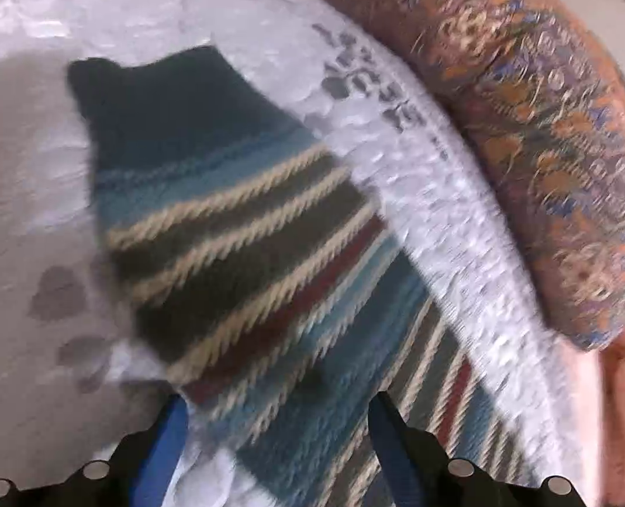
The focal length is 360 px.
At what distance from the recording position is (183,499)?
8.7 cm

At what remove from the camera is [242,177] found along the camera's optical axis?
15.5 centimetres

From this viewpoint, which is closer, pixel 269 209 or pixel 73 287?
pixel 73 287

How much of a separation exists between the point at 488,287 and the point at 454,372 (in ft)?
0.34

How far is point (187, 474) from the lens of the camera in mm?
91

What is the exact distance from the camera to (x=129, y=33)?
0.501ft

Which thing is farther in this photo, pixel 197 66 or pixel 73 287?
pixel 197 66

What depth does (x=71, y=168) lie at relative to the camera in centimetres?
10.7

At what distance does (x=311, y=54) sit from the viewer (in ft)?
0.83

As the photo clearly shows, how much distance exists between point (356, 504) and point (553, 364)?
355 mm

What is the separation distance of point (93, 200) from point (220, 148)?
64mm

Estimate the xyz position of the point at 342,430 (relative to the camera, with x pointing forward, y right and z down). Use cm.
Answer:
(13.4, 1.3, 7.2)

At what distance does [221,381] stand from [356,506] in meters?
0.08

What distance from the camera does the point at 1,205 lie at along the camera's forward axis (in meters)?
0.09

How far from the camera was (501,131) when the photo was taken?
1.100ft

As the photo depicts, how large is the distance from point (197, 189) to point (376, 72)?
0.25 m

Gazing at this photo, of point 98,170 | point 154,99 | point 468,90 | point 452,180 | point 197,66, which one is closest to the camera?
point 98,170

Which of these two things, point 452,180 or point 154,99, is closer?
point 154,99

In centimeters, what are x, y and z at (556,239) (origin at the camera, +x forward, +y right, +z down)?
(31.8, 25.9, -2.4)

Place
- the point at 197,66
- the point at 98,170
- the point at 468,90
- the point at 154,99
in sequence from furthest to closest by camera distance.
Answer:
the point at 468,90 > the point at 197,66 > the point at 154,99 > the point at 98,170

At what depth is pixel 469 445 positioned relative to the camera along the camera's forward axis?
7.30 inches

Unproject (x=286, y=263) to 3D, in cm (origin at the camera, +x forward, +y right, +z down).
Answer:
(15.1, -1.1, 0.4)

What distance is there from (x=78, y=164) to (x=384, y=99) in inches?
9.85
